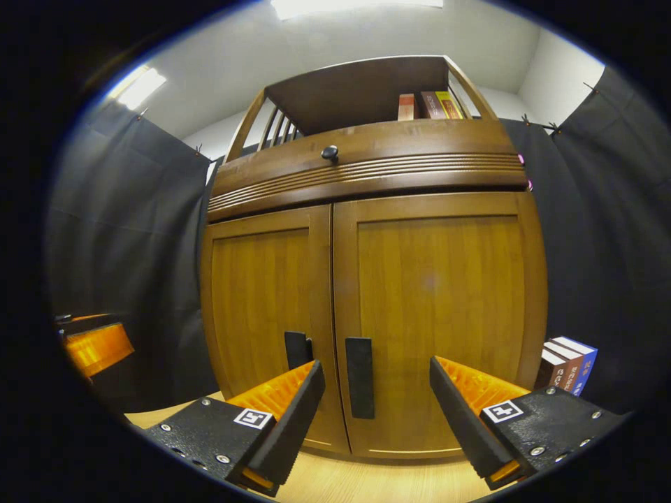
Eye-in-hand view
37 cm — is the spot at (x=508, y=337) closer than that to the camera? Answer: yes
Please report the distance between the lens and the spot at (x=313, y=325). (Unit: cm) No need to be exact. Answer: Depth: 30 cm.
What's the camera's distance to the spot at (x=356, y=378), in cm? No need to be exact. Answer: Estimated at 24 cm.
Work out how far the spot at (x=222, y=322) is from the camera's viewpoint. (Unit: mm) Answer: I'd estimate 372 mm.
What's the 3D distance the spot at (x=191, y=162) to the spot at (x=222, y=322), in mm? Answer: Estimated: 1120 mm.
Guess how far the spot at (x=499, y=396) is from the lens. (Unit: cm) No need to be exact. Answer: Close to 6 cm.
